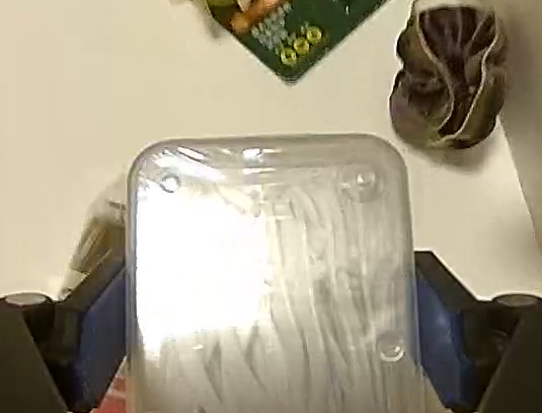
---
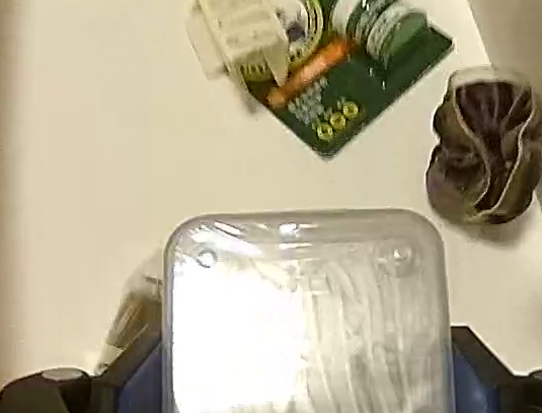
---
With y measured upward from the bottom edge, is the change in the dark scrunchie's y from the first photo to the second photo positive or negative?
Negative
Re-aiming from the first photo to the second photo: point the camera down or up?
Up
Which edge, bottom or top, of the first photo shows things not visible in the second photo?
Bottom
